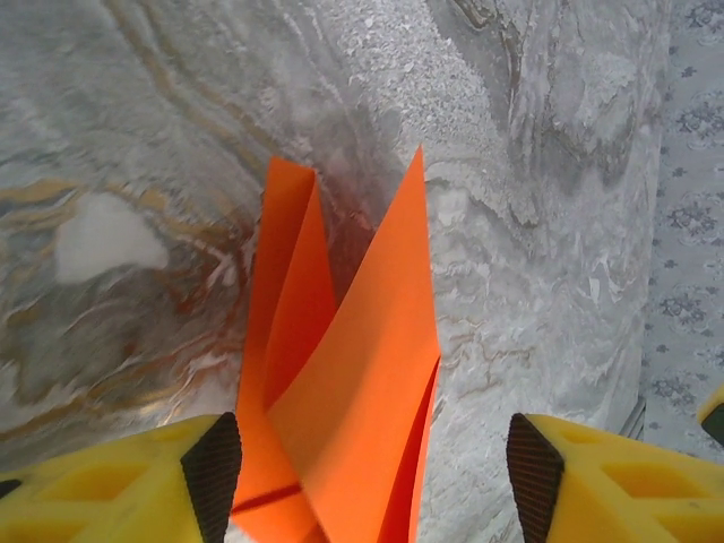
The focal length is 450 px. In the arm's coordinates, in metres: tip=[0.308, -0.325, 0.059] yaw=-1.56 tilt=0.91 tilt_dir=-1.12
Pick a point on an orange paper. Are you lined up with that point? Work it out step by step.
Orange paper: at (337, 384)
Spot straight below the gripper: (253, 388)
Offset right in the picture ≈ 0.025 m
Offset up in the picture ≈ -0.003 m
Picture right, in the arm's axes = (cos(yaw), sin(yaw)) = (cos(-1.56), sin(-1.56)) = (0.011, -1.000)
Picture up, in the arm's axes = (-sin(yaw), cos(yaw)) = (1.000, 0.011)
Move = offset right × picture right + offset up × picture up = 0.025 × (0.011, -1.000) + (-0.003) × (1.000, 0.011) = (-0.003, -0.025) m
Goal = tip + move = (0.308, -0.325) + (-0.003, -0.025) = (0.305, -0.350) m
Length of the move = √((-0.003)² + (-0.025)²) = 0.025 m
Lined up (within 0.02 m)? 0.025 ≥ 0.02, so no
